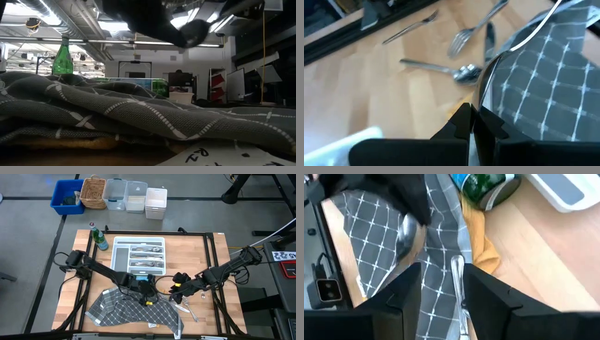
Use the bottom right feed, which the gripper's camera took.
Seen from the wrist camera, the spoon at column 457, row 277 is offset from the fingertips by 3.4 cm right.
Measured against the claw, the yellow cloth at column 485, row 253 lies right.
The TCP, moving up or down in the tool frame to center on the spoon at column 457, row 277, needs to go 9.6 cm down.
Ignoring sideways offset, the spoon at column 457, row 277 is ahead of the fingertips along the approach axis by 14.6 cm.
